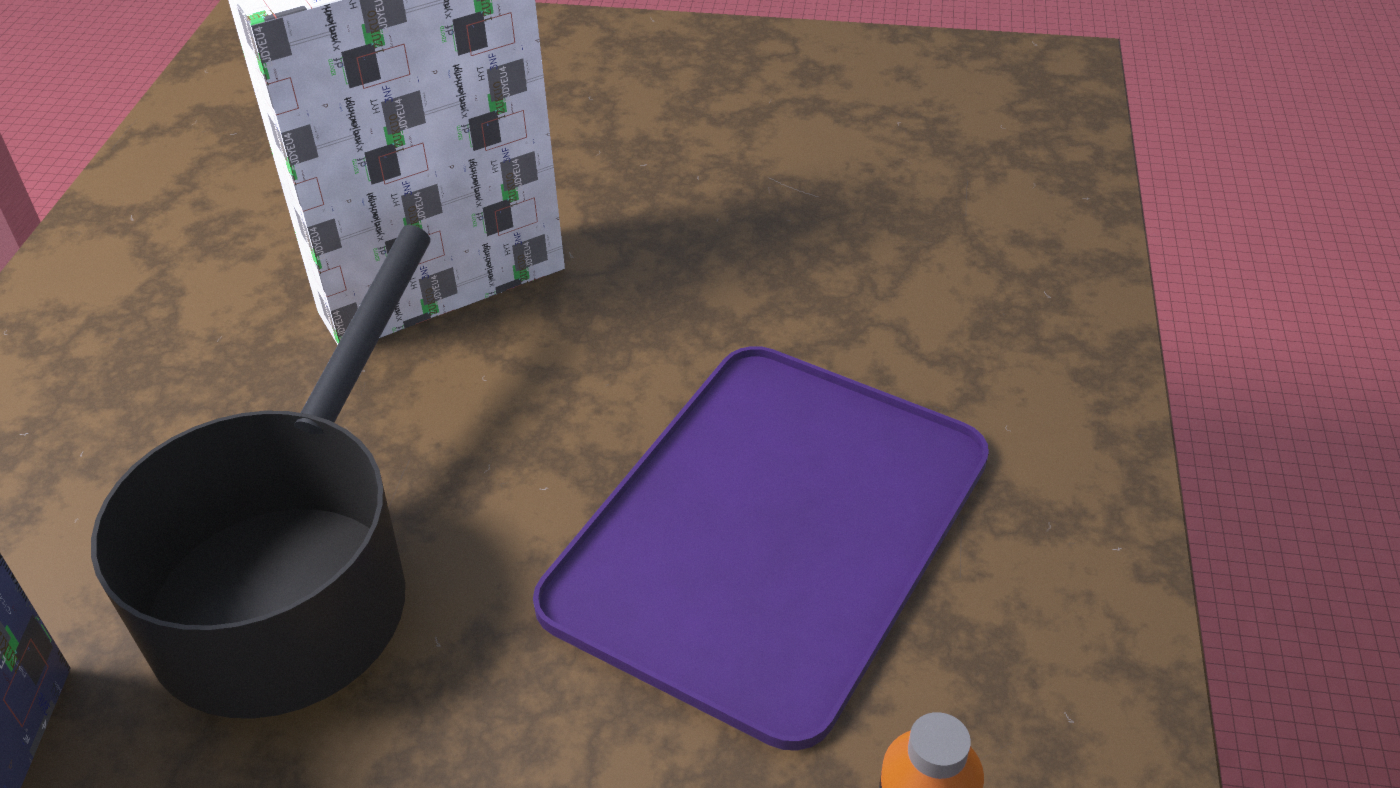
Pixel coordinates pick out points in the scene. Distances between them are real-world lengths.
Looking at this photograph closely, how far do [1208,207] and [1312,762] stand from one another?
1.230m

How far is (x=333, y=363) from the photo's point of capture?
2.887ft

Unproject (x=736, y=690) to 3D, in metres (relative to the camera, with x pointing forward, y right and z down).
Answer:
(0.814, 0.022, 0.180)

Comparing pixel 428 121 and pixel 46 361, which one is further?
pixel 46 361

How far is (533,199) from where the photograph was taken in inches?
41.07

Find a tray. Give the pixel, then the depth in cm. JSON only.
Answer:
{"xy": [765, 544], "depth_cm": 89.4}

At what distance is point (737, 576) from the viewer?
34.45 inches

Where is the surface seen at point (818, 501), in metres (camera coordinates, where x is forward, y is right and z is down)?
(0.920, 0.081, 0.074)

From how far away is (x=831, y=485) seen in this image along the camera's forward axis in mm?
930

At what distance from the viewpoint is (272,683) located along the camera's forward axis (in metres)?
0.786

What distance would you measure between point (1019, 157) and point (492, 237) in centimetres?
48.7

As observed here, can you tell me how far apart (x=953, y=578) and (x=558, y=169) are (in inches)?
21.54

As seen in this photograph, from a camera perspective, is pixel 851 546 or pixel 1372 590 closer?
pixel 851 546

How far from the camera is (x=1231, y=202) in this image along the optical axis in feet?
8.713

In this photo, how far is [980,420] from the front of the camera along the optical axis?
97.6cm

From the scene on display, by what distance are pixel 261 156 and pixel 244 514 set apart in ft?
1.460

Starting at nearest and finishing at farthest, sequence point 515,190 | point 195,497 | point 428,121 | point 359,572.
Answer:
1. point 359,572
2. point 195,497
3. point 428,121
4. point 515,190

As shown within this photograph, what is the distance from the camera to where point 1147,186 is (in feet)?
8.850
